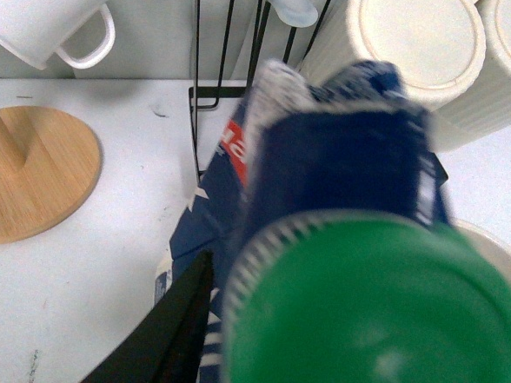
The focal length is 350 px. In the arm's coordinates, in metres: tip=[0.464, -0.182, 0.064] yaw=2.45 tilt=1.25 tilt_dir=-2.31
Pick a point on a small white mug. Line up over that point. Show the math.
Small white mug: at (40, 4)
Spot straight below the gripper: (274, 252)
Offset right in the image ≈ -0.113 m
Offset up in the image ≈ 0.124 m
Image right, in the arm's axes = (cos(yaw), sin(yaw)) = (cos(2.45), sin(2.45)) = (-0.770, 0.638)
Image up, in the arm's axes = (-sin(yaw), cos(yaw)) = (-0.638, -0.770)
Move = offset right × image right + offset up × image up = -0.113 × (-0.770, 0.638) + 0.124 × (-0.638, -0.770) = (0.008, -0.168) m
Goal = tip + move = (0.464, -0.182) + (0.008, -0.168) = (0.472, -0.350) m
Distance to move = √(0.008² + (-0.168)²) = 0.168 m
Lined up before the move (within 0.02 m)? 0.168 ≥ 0.02, so no
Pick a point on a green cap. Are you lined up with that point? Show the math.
Green cap: at (369, 305)
Spot straight below the gripper: (274, 252)
Offset right in the image ≈ 0.011 m
Offset up in the image ≈ -0.026 m
Image right, in the arm's axes = (cos(yaw), sin(yaw)) = (cos(2.45), sin(2.45)) = (-0.770, 0.638)
Image up, in the arm's axes = (-sin(yaw), cos(yaw)) = (-0.638, -0.770)
Move = offset right × image right + offset up × image up = 0.011 × (-0.770, 0.638) + (-0.026) × (-0.638, -0.770) = (0.008, 0.027) m
Goal = tip + move = (0.464, -0.182) + (0.008, 0.027) = (0.472, -0.155) m
Distance to move = √(0.008² + 0.027²) = 0.028 m
Lined up (within 0.02 m)? 0.028 ≥ 0.02, so no
